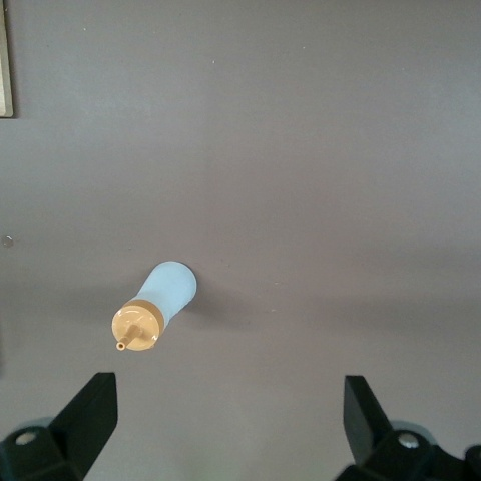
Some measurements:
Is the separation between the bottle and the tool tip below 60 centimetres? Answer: Yes
